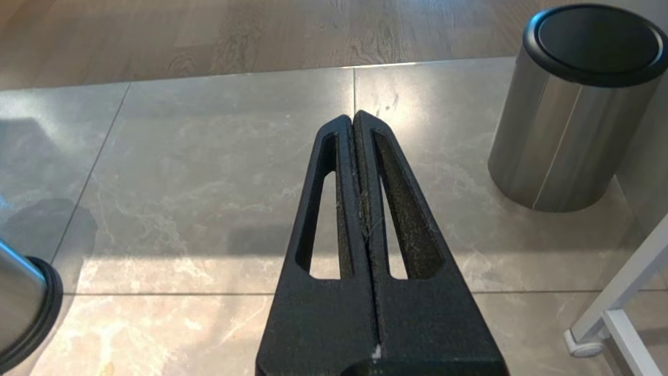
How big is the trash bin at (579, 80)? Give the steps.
True size ≈ 35.8 cm
Opposite edges: (519, 203), (616, 8)
Size in pixels = √((616 − 519)² + (203 − 8)²) = 218 px
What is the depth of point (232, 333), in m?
0.777
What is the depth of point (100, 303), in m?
0.842
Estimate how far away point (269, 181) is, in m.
0.969
